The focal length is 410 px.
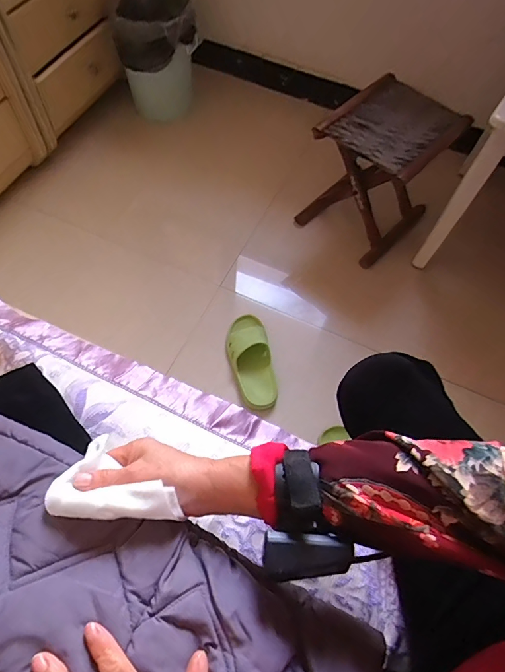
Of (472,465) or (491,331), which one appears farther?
(491,331)

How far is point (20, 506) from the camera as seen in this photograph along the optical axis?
0.345 meters

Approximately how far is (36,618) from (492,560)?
0.317m

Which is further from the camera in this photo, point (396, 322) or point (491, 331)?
point (396, 322)

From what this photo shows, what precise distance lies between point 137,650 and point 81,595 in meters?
0.055

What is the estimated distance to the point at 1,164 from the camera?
3.561 feet

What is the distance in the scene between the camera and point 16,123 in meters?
1.089

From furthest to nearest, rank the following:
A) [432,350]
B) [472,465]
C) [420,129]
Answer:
[432,350] > [420,129] > [472,465]

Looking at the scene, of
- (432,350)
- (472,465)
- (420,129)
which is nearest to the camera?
(472,465)

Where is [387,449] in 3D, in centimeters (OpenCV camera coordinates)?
(10.6, 9.0, 32.2)

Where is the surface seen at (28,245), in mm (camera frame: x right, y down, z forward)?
(-630, -251, 1176)

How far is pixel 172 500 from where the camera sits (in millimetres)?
323

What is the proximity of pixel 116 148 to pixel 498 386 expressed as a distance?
1.459 meters

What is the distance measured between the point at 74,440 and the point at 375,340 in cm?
114.3

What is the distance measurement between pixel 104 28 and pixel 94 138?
284 mm

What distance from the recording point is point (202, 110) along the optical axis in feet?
4.618

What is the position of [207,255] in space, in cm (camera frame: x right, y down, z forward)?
(-18.9, -33.8, 177.9)

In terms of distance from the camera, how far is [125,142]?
139.8cm

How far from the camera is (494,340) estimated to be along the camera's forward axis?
48.25 inches

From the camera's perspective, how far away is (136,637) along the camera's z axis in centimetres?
28.0

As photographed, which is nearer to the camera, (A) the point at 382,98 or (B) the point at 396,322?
(A) the point at 382,98

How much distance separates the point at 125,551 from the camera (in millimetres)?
320

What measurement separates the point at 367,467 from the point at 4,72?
1201 mm
